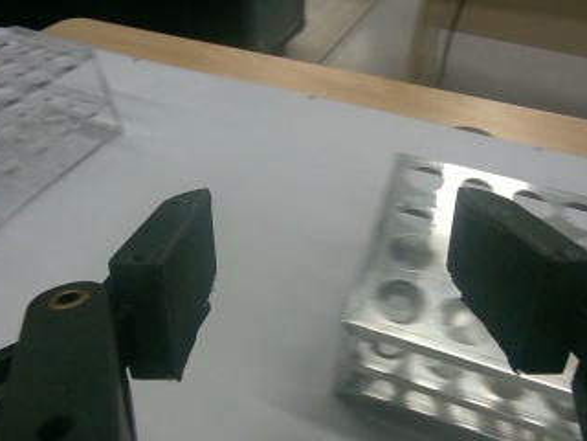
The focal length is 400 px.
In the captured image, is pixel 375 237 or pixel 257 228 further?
pixel 257 228

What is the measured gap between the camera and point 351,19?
2.25m

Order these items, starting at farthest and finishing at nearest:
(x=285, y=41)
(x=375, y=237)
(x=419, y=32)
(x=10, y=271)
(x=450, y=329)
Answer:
(x=285, y=41), (x=419, y=32), (x=10, y=271), (x=375, y=237), (x=450, y=329)

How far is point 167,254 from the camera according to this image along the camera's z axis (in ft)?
0.24

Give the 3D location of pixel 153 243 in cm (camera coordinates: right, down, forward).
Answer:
(-2.6, 0.4, 7.6)

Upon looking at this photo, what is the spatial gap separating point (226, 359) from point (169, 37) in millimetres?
451

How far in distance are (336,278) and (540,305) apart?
0.554 feet

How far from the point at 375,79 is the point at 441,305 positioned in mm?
354

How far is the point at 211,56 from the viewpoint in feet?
1.56

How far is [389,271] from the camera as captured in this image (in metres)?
0.15

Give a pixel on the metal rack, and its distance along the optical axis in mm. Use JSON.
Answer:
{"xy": [428, 322], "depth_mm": 138}

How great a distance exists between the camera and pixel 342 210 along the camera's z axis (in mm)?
277

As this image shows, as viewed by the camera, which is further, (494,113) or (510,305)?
(494,113)

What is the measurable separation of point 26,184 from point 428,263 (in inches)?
10.77

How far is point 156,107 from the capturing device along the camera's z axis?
0.36 meters

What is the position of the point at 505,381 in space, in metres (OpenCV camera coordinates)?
(0.070, 0.053, 0.128)

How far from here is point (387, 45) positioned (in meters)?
2.02

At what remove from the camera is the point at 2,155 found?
0.26 meters
